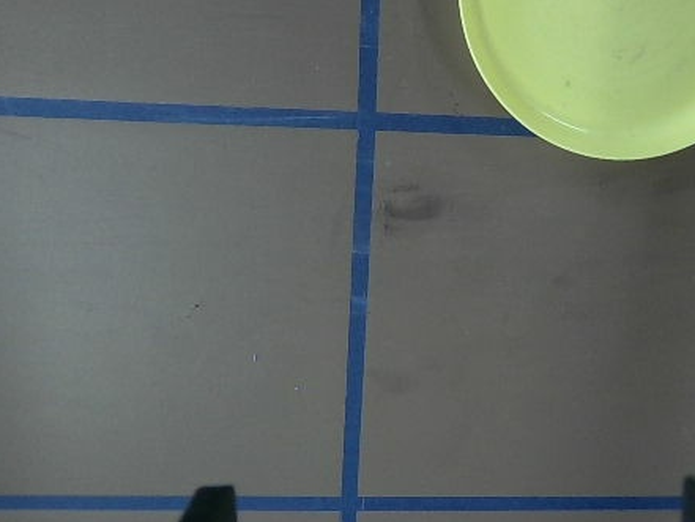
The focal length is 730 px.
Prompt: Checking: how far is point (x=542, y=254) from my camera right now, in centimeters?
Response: 42.2 centimeters

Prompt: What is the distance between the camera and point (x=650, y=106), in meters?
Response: 0.391 meters

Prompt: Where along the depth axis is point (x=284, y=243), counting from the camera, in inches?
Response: 16.5 inches

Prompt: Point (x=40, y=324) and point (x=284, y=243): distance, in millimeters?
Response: 148 millimeters

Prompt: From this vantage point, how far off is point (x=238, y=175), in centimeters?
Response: 40.8 centimeters

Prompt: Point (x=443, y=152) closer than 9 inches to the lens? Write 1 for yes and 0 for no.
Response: 0

